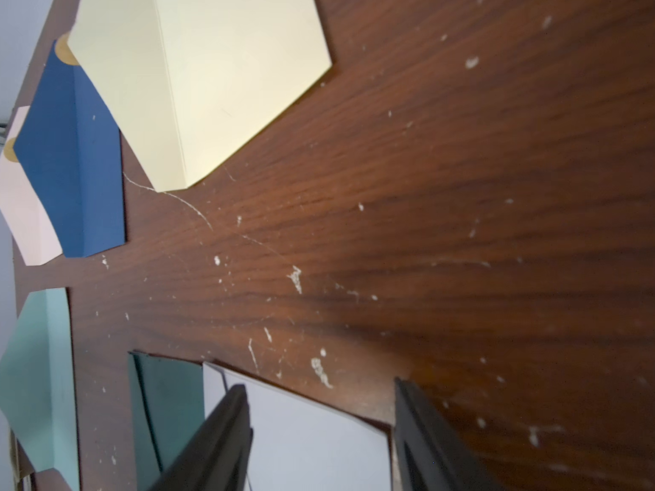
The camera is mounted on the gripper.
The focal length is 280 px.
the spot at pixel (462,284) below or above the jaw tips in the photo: above
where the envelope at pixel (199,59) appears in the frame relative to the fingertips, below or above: above
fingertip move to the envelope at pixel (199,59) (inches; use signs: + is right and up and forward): -3, 4, 6
